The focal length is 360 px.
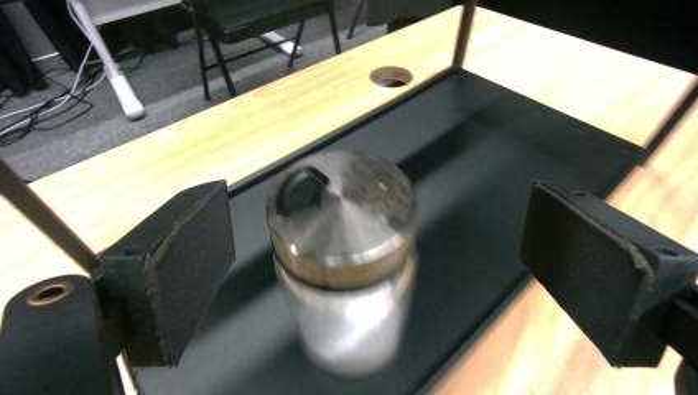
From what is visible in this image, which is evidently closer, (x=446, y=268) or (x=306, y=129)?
(x=446, y=268)

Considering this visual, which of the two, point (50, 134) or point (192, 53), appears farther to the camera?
point (192, 53)

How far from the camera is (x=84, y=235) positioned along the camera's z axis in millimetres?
267

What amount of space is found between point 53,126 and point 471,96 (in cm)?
170.0

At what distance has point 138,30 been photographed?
67.37 inches

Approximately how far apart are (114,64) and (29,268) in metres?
1.675

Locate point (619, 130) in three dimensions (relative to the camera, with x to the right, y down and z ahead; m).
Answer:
(0.248, -0.061, 0.325)

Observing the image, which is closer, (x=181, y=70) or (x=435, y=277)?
(x=435, y=277)

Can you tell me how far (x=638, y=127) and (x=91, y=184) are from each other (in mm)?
490

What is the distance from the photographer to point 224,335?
0.663ft

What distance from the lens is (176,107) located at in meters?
1.480

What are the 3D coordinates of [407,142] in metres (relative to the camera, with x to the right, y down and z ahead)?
(0.052, -0.049, 0.317)

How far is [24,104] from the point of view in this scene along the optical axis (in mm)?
1569

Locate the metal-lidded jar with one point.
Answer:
[344, 254]

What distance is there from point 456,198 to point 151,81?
177.0 cm

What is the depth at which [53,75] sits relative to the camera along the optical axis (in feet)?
5.724

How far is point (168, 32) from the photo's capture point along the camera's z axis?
1.747 meters

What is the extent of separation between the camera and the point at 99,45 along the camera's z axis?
4.863 ft
